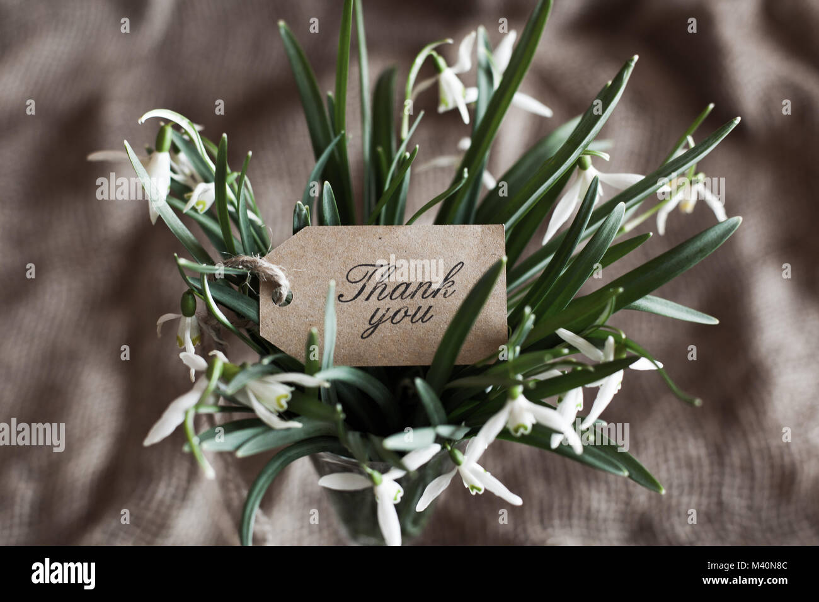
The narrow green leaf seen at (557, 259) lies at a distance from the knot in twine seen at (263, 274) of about 3.4 inches.
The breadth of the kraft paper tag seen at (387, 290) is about 1.6 inches.
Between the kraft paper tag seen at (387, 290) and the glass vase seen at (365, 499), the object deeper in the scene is the glass vase.
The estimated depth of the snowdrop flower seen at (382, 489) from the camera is 9.4 inches.
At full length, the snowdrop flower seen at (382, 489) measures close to 1.4 inches.
